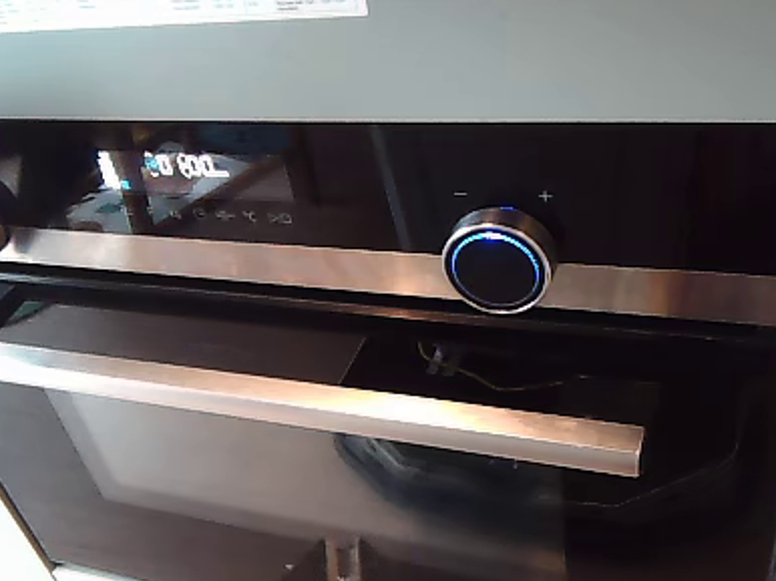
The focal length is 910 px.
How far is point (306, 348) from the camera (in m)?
0.557
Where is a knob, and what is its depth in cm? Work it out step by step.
Location: (499, 252)
Endpoints: (443, 260), (553, 260)
Apparent span = 553 - 443 = 110 px
Real span ~ 5.4 cm
Distance from the camera = focal length * real span / apparent span = 910 * 5.4 / 110 = 44.7 cm
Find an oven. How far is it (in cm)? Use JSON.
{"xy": [507, 352], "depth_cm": 49.9}
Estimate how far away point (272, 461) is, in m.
0.651
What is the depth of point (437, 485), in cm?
60.3
